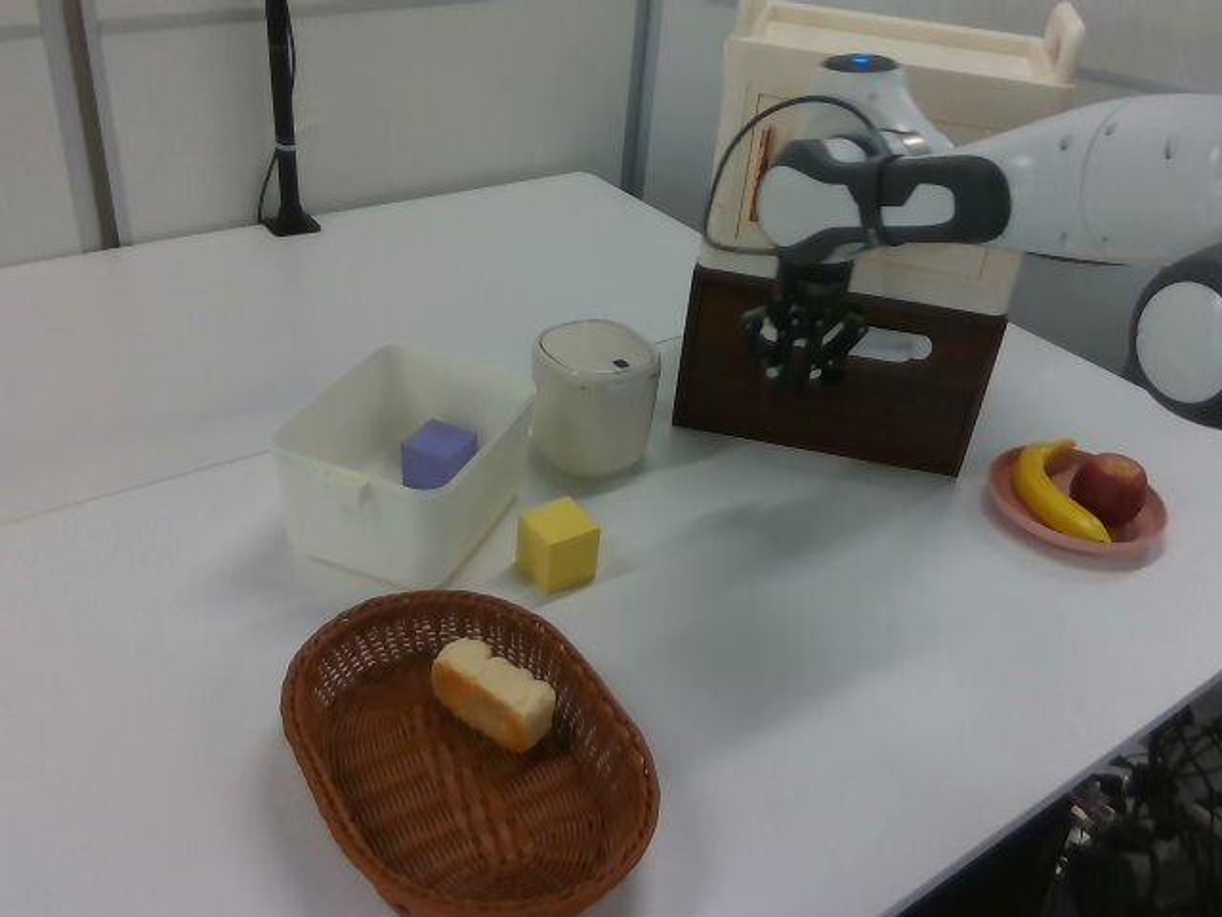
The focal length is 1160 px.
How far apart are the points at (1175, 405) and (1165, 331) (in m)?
0.05
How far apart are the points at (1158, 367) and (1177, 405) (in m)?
0.03
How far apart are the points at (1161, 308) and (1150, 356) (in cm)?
2.8
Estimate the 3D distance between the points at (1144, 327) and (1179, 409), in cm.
5.1
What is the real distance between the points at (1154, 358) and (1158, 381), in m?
0.01
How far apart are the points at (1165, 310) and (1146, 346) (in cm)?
2.6
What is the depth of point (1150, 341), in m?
0.67
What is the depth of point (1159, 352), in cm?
65.9
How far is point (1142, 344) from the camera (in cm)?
68.0
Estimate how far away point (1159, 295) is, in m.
0.67
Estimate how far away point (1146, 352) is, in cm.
67.4
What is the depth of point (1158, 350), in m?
0.66
